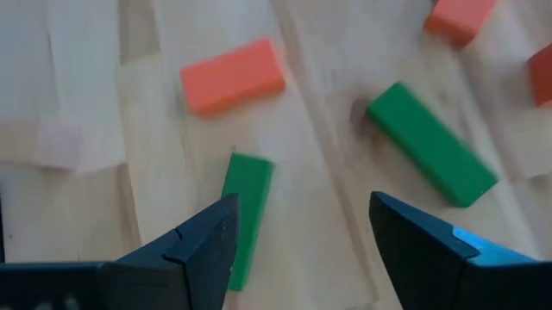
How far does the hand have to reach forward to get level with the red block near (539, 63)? 7.6 centimetres
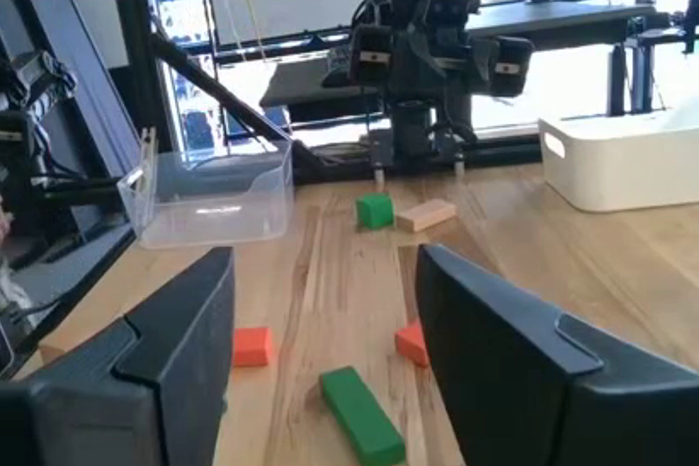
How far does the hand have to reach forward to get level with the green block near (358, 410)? 16.8 centimetres
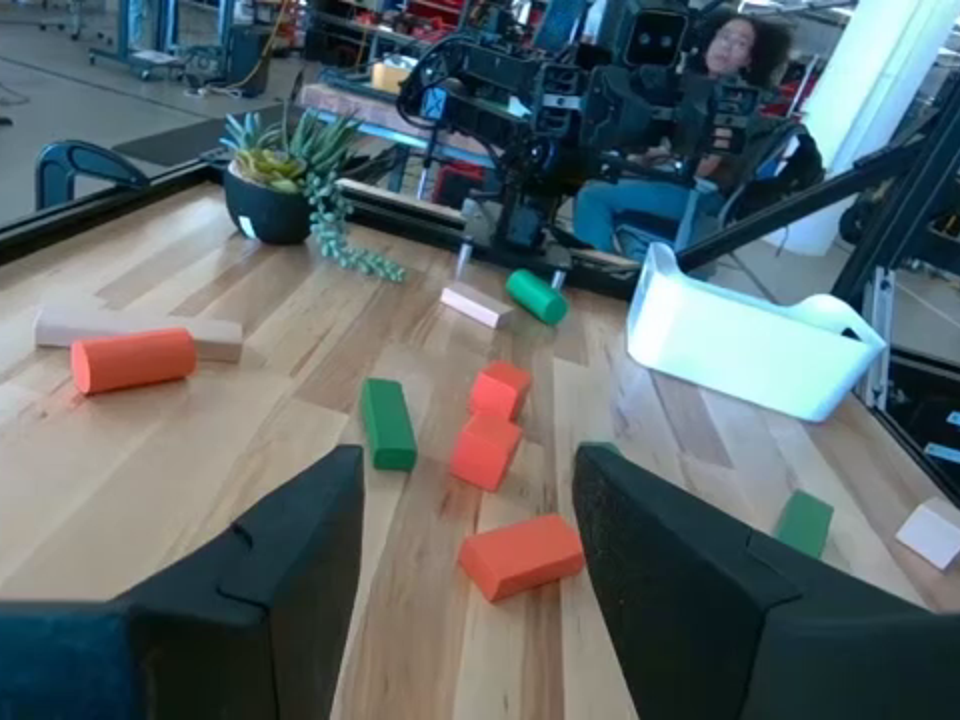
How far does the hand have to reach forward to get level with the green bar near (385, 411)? 26.3 centimetres
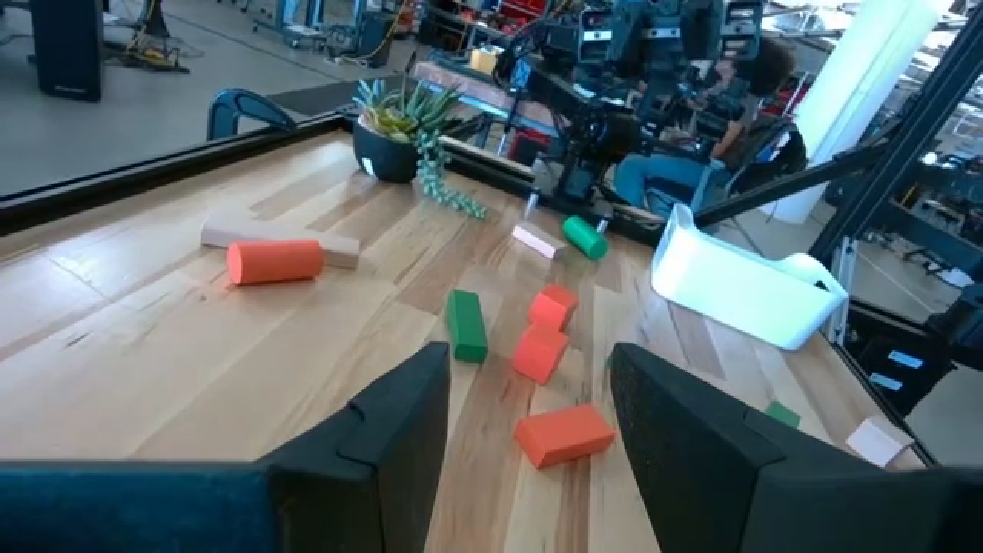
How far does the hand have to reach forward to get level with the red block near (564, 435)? 16.2 centimetres
